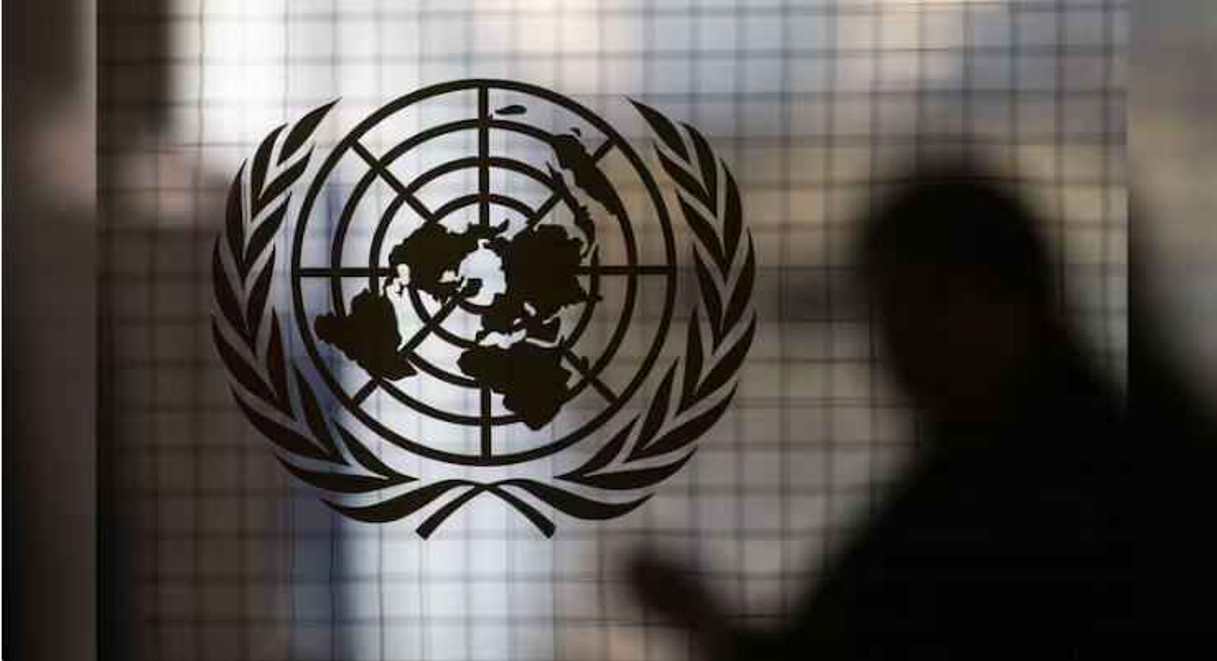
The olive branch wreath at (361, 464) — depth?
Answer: Roughly 109.0 centimetres from the viewpoint.
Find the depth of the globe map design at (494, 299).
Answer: 107.9 centimetres from the camera.
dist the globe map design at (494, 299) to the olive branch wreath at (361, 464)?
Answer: roughly 13.9 centimetres
